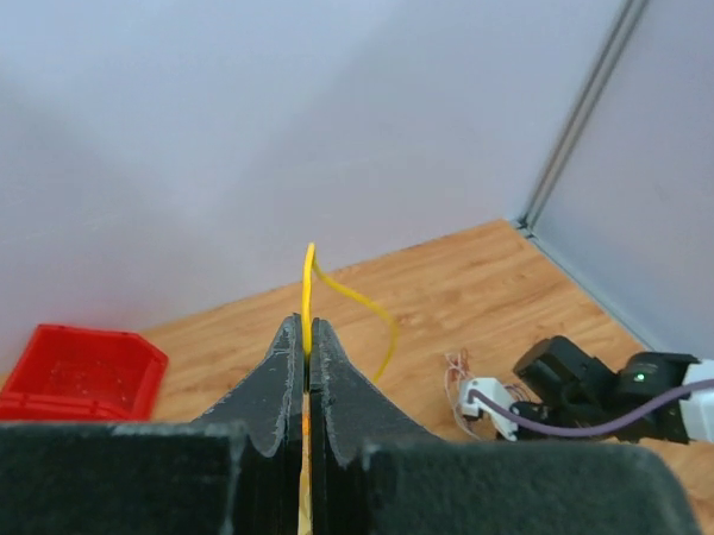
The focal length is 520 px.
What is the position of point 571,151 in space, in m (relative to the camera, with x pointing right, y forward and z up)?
(0.420, 1.050, 0.229)

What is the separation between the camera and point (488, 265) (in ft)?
3.378

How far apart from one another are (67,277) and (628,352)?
0.905 m

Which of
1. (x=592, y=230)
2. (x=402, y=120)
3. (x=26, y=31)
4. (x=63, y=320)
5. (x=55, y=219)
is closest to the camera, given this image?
(x=26, y=31)

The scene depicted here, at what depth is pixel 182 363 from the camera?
0.771 meters

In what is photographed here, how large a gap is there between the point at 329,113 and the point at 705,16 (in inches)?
22.72

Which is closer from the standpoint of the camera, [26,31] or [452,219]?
[26,31]

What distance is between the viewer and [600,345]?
92.6 centimetres

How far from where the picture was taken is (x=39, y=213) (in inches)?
22.87

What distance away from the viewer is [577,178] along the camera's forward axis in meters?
1.058

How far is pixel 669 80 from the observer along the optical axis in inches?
33.95

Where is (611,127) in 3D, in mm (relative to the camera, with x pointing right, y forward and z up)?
(457, 970, 253)

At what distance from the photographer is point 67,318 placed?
705mm

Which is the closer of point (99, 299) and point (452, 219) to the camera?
point (99, 299)

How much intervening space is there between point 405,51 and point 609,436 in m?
0.531

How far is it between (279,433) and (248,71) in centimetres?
60.5

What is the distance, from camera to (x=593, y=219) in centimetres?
105.7
